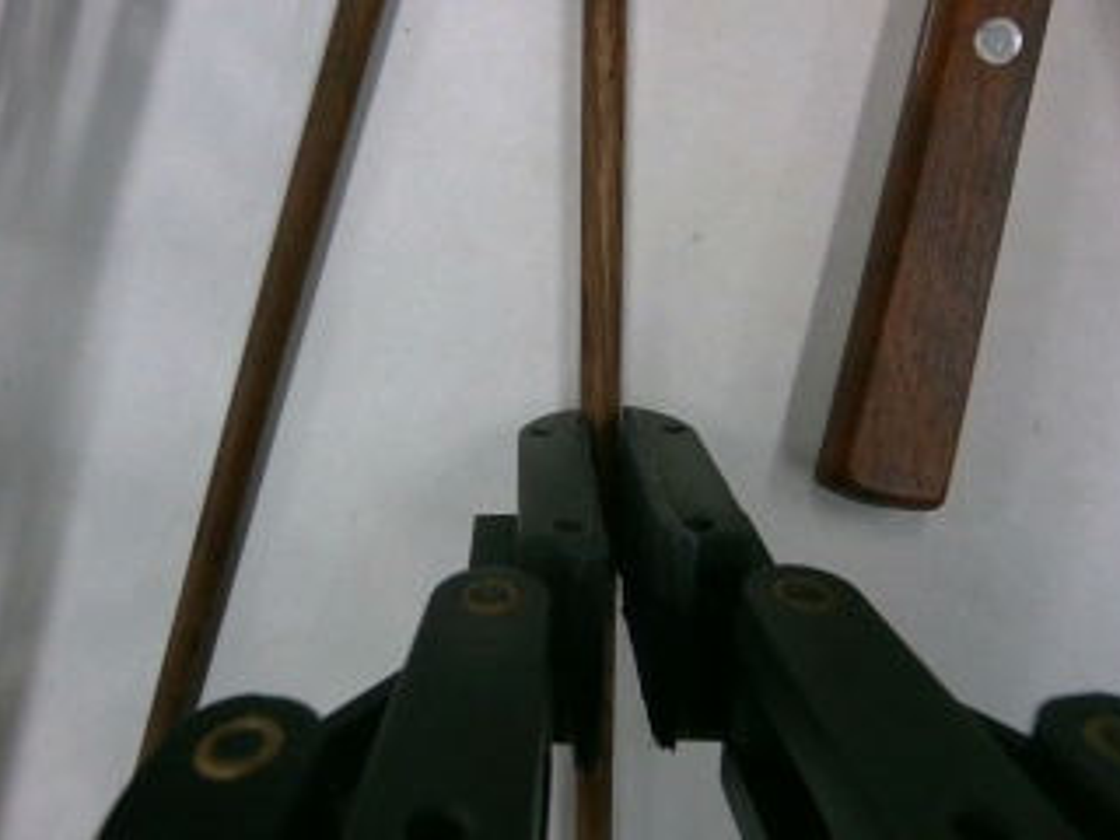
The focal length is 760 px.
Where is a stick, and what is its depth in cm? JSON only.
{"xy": [323, 131], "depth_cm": 11.0}
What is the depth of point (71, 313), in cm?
11.1
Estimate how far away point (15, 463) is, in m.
0.112
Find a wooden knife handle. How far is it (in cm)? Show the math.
Pixel: (887, 456)
Endpoints: (875, 232), (994, 260)
Span in the image = sqrt((994 - 875)^2 + (260 - 232)^2) = 122 px
Physical span ≈ 1.5 cm
Depth = focal length * physical span / span in the image = 760 * 1.5 / 122 = 9.3 cm
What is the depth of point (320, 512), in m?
0.112
